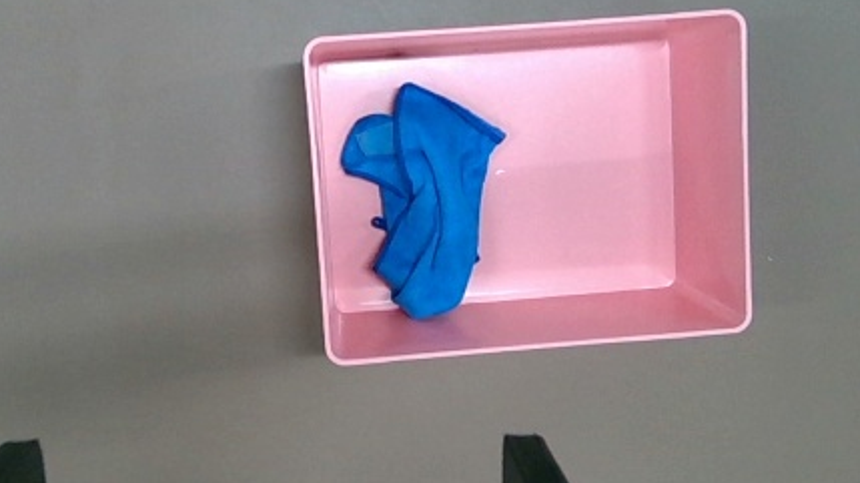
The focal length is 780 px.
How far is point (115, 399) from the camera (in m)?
0.671
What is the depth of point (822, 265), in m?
0.673
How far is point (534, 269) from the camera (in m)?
0.670
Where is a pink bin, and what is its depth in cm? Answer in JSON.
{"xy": [616, 187], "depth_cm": 66.4}
